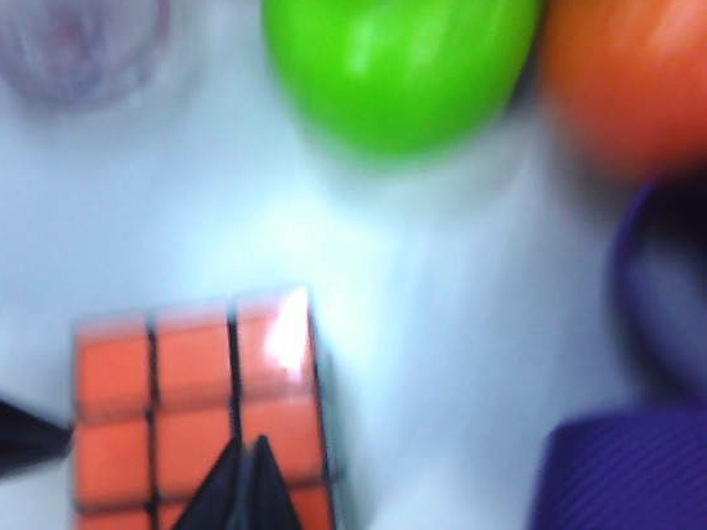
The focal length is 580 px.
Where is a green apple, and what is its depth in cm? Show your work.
Pixel: (402, 14)
Edge pixels: (265, 34), (532, 34)
Span in pixels = 532 − 265 = 267 px
Physical span ≈ 7.6 cm
Depth = focal length × physical span ÷ span in pixels = 580 × 7.6 ÷ 267 = 16.5 cm
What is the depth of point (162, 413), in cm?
13.9
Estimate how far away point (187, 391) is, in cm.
14.0
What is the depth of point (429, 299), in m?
0.194
